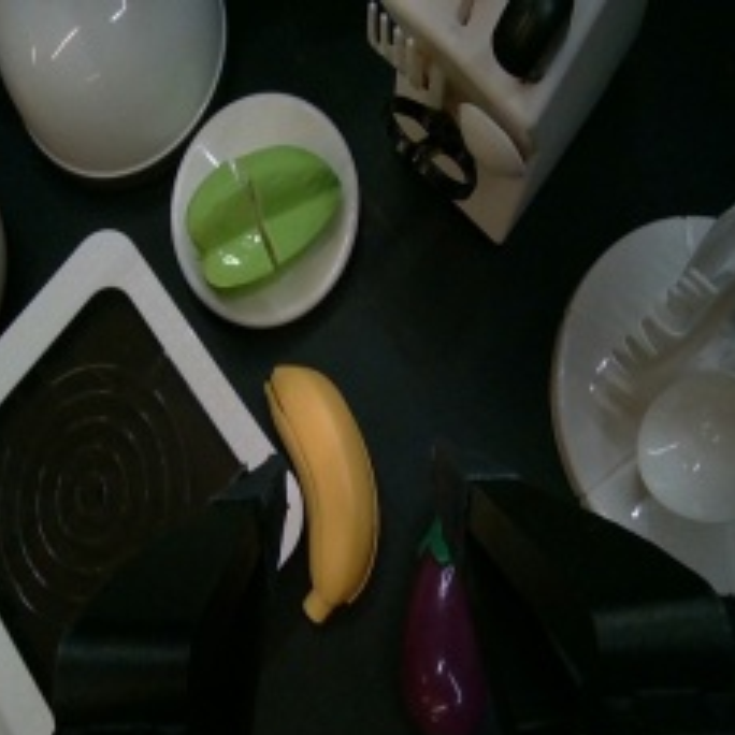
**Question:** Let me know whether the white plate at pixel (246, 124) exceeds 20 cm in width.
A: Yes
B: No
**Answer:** B: No

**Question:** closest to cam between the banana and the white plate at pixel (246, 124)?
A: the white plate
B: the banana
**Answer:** B: the banana

